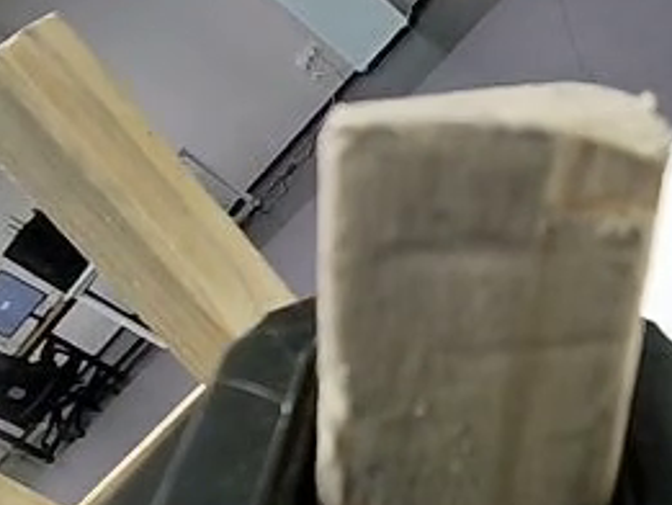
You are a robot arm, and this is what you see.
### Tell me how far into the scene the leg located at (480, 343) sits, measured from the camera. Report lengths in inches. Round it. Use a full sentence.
The leg located at (480, 343) appears at a camera distance of 2in.

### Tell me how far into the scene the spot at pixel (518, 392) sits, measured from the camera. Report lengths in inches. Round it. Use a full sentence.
The spot at pixel (518, 392) appears at a camera distance of 2in.

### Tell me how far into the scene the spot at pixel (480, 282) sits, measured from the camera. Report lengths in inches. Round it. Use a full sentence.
The spot at pixel (480, 282) appears at a camera distance of 2in.

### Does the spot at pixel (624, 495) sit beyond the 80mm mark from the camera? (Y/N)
N

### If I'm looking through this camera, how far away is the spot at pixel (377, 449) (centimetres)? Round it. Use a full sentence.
Relative to the camera, the spot at pixel (377, 449) sits at a depth of 6cm.

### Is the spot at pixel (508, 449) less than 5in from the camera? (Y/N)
Y

